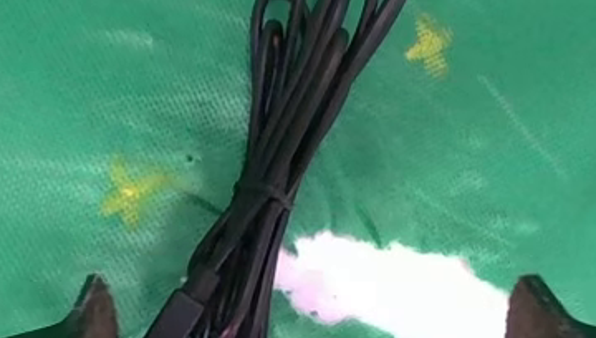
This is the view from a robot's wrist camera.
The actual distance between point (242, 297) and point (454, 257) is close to 0.06 metres.
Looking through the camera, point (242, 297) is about 0.17 metres away.
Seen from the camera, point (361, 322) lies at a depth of 0.19 metres.
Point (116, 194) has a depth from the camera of 0.17 metres.
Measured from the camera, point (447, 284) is 0.20 metres away.
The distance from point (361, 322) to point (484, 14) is 0.09 metres.
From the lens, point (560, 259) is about 0.21 metres away.
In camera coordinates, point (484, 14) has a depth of 0.21 metres.
